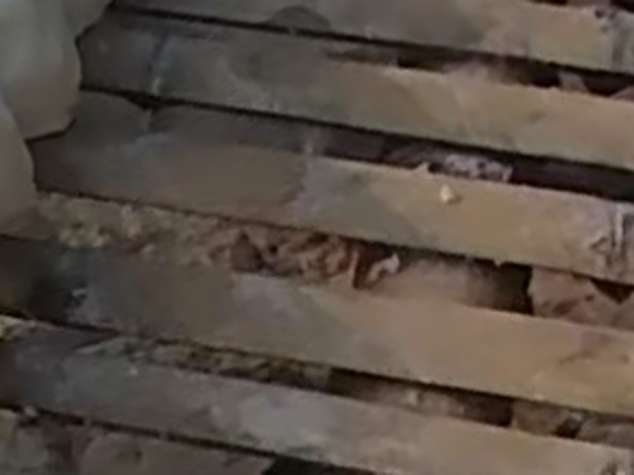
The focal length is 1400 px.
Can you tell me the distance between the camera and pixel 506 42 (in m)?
0.74

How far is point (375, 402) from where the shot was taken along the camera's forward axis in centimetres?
60.6

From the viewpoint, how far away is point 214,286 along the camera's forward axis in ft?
2.08

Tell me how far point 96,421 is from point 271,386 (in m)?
0.07

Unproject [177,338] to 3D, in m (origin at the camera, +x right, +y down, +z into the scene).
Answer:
(-0.062, 0.044, 0.616)

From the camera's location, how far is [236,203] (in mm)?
660

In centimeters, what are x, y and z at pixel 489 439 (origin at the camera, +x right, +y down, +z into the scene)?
(7.2, 8.4, 59.0)

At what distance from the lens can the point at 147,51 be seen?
0.71m

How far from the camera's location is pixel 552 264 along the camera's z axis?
65.0 centimetres

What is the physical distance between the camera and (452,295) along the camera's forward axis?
2.107 feet

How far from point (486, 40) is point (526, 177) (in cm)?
9.7

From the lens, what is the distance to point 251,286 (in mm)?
635

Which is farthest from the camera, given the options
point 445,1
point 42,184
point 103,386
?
point 445,1

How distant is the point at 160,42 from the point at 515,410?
26.6cm

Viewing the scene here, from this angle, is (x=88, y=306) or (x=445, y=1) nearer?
(x=88, y=306)

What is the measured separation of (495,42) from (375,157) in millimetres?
106

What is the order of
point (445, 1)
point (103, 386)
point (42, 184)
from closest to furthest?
1. point (103, 386)
2. point (42, 184)
3. point (445, 1)

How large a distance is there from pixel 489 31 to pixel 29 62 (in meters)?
0.25

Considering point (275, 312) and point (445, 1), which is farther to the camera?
point (445, 1)

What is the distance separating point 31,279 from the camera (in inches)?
24.59

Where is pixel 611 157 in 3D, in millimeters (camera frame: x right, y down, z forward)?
(143, -39, 684)

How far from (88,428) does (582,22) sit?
348mm
